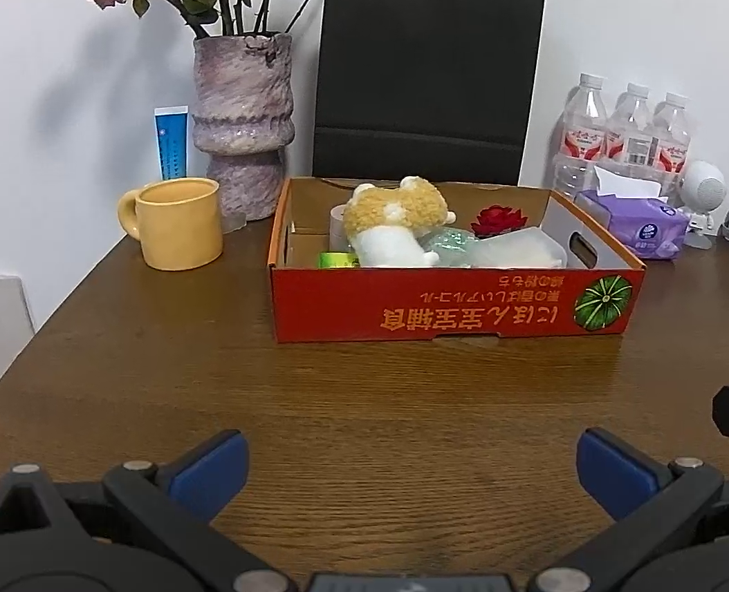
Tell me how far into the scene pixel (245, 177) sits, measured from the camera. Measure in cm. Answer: About 63.8 centimeters
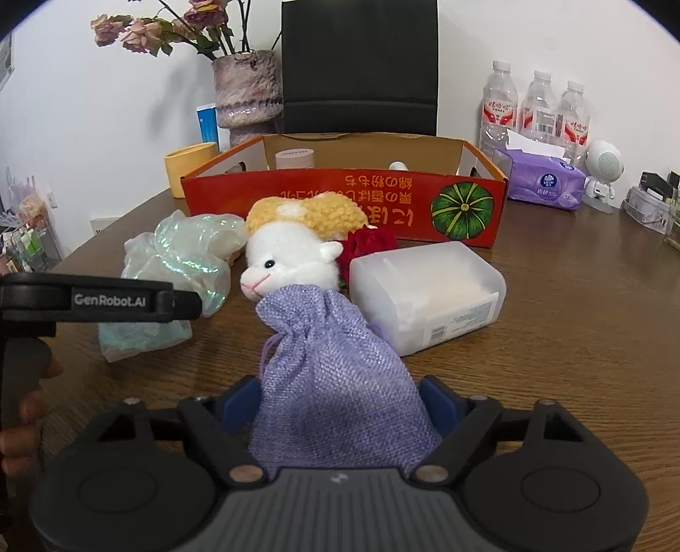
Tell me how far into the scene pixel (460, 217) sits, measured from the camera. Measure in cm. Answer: About 27.0 centimeters
